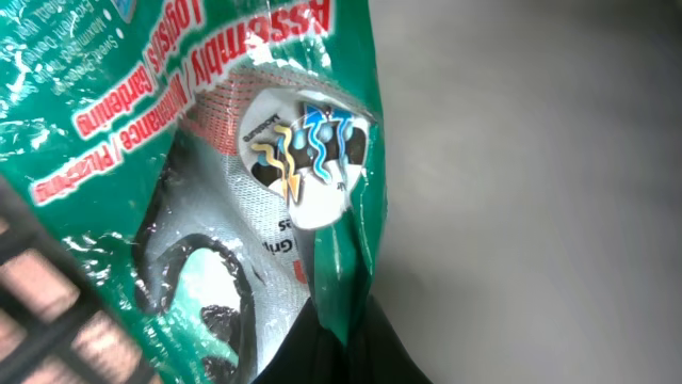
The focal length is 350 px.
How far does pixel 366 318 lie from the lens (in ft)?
0.252

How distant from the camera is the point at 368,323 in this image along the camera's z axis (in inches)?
2.90
